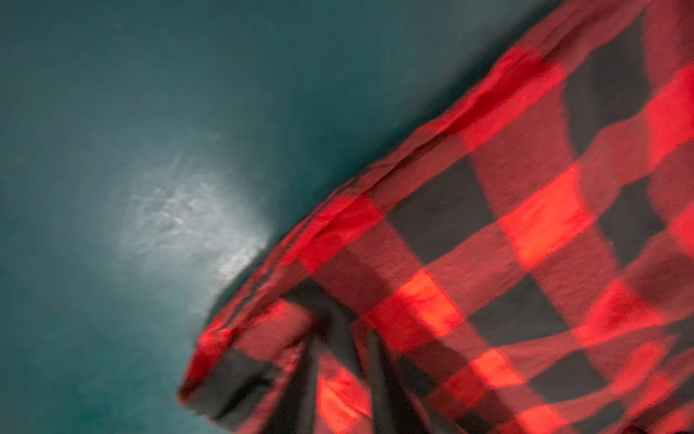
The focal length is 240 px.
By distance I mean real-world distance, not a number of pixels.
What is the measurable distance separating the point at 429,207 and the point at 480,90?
0.158 ft

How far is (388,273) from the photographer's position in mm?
115

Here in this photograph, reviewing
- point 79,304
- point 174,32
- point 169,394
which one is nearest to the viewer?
point 174,32

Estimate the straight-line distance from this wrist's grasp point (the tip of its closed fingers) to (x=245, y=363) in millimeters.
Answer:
46

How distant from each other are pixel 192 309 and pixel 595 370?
0.784 feet

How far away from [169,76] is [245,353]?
10.6cm

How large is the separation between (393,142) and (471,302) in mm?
87

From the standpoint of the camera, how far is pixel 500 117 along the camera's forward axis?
0.101 metres

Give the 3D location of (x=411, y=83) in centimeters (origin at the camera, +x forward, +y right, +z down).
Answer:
(9.6, 2.7, -4.8)

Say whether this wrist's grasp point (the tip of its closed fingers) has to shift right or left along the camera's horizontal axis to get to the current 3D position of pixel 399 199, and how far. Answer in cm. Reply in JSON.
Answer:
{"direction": "right", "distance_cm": 2.5}

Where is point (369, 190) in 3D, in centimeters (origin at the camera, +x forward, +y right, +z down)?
(10.4, 1.1, -0.9)

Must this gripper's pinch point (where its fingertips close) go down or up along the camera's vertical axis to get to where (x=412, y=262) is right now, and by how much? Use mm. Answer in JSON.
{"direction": "up", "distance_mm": 29}

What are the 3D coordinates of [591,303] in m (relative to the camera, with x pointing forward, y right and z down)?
(0.135, 0.137, 0.047)

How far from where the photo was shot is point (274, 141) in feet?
0.312

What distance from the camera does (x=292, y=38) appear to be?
0.085m

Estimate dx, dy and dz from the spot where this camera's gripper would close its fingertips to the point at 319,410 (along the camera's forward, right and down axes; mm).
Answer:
(22, -11, 37)

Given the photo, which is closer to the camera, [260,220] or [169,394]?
[260,220]

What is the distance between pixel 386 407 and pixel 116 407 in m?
0.145

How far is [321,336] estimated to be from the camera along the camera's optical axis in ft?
0.354

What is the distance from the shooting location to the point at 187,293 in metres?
0.109

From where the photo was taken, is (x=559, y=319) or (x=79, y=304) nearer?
(x=79, y=304)

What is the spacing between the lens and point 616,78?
0.342 ft

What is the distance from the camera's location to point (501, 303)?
0.127m

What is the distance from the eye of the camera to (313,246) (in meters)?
0.109

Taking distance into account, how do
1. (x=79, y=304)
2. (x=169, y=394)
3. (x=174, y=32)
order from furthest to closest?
(x=169, y=394) → (x=79, y=304) → (x=174, y=32)

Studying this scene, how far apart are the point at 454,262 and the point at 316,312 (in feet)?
0.226

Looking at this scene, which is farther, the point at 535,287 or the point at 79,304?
the point at 535,287
